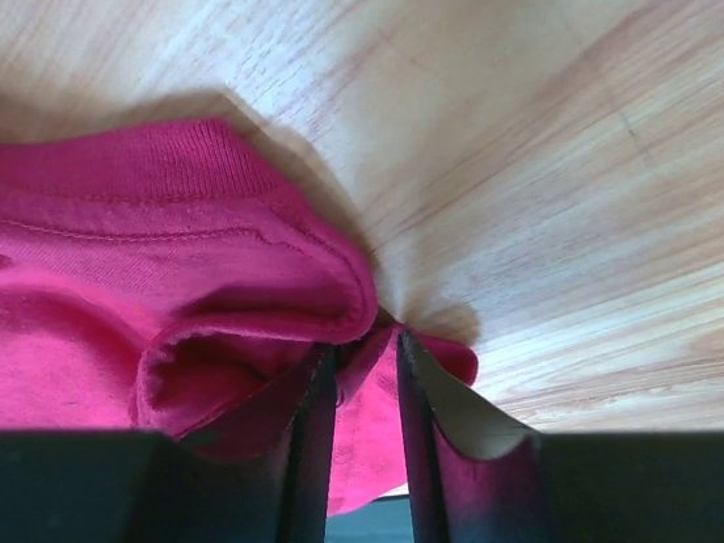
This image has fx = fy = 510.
Question: How far are pixel (508,367) and pixel (291,314) from each other, in cm? Return JSON.
Answer: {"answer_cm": 6.9}

Question: How far are pixel (583,173) and pixel (607,51) from each other, in cm? Return JSON.
Answer: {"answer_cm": 2.4}

Question: How far are pixel (30,303) and pixel (30,291) from each other, in cm? Return JSON.
Answer: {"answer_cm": 0.5}

Question: What is the depth value of pixel (291,314), in cm? Return JSON.
Answer: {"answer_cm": 13.3}

Question: Nearer to camera: pixel (274,416), or pixel (30,303)? Return JSON.
Answer: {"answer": "pixel (274,416)"}

Question: What's the depth of pixel (508,367) in this frame, in cm? Return JSON.
Answer: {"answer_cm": 15.4}

Question: camera to pixel (583,173) distance pls
Measure in cm. Return JSON.
Answer: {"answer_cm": 9.7}

